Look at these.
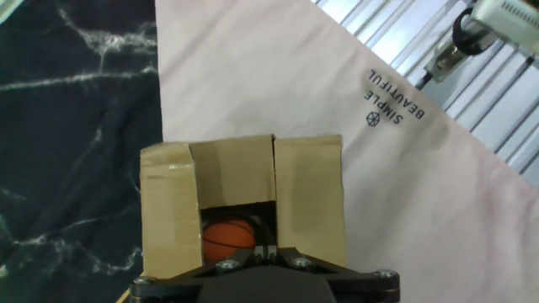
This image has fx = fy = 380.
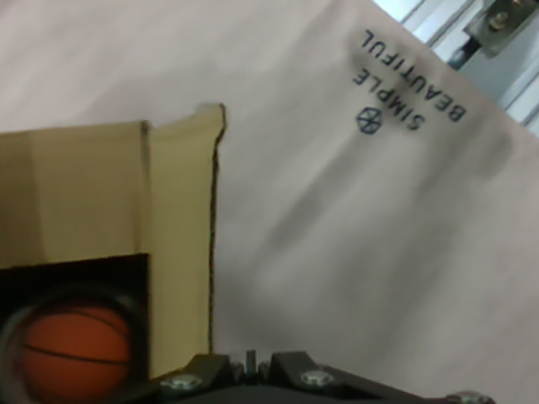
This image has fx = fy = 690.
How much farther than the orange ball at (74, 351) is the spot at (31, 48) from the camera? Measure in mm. 73
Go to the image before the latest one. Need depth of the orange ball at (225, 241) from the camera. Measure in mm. 394
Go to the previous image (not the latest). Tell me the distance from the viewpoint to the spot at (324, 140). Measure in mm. 304
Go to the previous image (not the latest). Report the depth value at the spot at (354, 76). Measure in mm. 466
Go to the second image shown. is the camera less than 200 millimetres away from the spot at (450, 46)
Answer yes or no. No
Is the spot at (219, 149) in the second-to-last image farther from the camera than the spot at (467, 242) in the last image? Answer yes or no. No
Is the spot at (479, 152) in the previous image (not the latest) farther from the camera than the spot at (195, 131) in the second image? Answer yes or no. Yes
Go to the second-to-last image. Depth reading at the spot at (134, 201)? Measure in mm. 454
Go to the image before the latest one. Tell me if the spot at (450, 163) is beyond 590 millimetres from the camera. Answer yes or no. No
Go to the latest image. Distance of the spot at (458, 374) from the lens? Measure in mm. 430
